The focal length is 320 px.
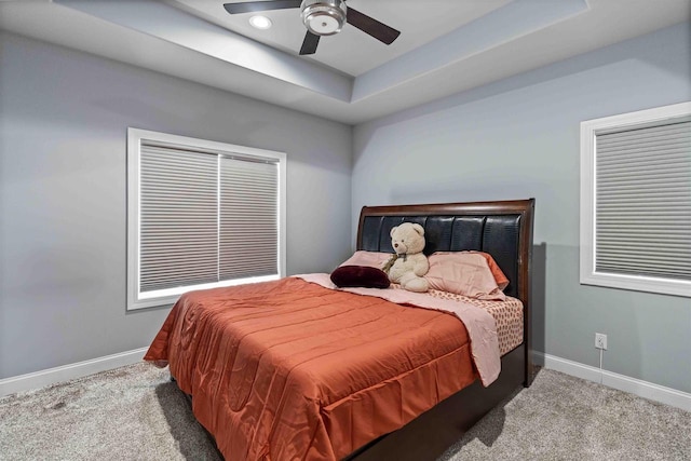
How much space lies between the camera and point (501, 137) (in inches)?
121

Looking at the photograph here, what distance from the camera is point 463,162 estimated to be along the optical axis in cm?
336

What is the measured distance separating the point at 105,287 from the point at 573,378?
3.96 meters

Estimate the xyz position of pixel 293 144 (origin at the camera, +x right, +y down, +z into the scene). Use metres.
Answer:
(-0.65, -1.07, 3.97)

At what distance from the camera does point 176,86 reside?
10.1ft

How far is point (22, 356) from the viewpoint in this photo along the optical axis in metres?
2.40

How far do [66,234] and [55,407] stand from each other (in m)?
1.25

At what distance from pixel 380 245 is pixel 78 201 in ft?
9.22

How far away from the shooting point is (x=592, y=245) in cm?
255

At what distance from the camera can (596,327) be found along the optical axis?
8.35 ft

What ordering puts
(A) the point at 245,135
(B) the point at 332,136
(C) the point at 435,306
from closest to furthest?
(C) the point at 435,306 < (A) the point at 245,135 < (B) the point at 332,136

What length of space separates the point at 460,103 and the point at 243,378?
3.24 metres

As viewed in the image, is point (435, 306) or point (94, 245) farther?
point (94, 245)

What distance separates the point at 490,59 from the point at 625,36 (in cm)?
90

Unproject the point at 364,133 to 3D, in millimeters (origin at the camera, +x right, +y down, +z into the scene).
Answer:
(263, -1351, 4461)

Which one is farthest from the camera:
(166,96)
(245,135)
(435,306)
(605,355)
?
(245,135)

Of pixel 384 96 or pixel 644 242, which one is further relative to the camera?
pixel 384 96

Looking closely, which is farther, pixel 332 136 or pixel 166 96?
pixel 332 136

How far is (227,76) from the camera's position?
9.96ft

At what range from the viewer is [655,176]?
7.55ft

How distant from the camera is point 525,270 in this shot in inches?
99.3

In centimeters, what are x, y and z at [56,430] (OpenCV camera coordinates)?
(-173, 120, 192)

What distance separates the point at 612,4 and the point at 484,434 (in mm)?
2765
